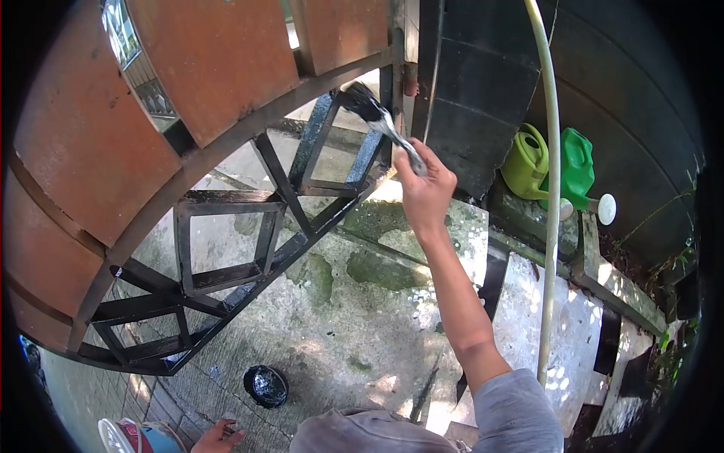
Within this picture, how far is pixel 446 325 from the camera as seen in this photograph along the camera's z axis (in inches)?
13.18

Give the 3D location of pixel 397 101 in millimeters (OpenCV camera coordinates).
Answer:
(79, -254, 422)

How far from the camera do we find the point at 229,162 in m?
0.86

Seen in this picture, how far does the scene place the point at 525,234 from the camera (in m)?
0.68

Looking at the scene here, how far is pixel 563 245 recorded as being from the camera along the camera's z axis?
57.3 centimetres

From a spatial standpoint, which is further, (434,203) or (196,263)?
(196,263)

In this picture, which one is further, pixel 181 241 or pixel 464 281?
pixel 464 281

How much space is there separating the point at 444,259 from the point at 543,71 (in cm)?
30.9

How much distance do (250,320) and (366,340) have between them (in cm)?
37.2

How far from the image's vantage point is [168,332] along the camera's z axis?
26.22 inches

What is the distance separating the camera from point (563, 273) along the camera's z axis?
64.2 centimetres

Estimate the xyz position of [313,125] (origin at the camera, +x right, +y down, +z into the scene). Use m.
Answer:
(-0.070, -0.156, 0.331)

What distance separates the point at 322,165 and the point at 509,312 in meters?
0.79

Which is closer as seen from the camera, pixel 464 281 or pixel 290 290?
pixel 464 281

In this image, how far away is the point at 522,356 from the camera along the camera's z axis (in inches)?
20.29

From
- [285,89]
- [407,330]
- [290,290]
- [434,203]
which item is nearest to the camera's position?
[285,89]

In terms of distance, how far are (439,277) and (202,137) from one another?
352mm

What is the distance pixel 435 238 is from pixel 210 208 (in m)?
0.30

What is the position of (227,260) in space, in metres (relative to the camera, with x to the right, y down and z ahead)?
(-0.456, 0.118, 0.710)

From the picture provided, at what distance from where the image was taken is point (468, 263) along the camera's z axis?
1.851 ft

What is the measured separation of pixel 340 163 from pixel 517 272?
721 millimetres

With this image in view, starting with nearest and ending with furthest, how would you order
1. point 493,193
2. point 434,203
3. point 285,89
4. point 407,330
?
point 285,89, point 434,203, point 407,330, point 493,193

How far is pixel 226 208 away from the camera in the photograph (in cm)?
27.9
